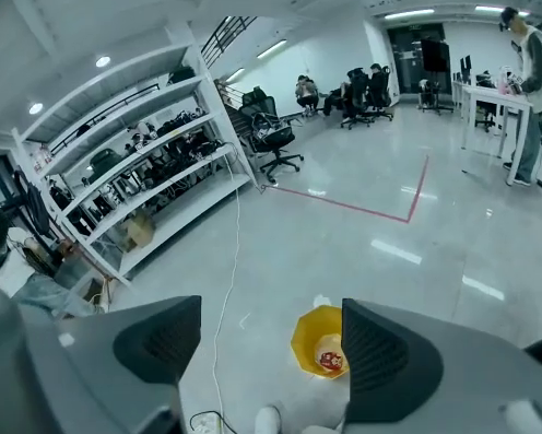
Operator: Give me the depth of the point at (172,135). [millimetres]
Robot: 1374 mm or so.
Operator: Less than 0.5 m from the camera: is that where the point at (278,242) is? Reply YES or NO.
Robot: NO
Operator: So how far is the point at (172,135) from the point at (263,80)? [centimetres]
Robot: It's about 547.0 cm.
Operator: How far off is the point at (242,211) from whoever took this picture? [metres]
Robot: About 1.788 m.
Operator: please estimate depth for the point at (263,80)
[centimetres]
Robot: Estimated at 494.7 cm.
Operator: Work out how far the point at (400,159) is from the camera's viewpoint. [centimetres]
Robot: Roughly 156.0 cm.
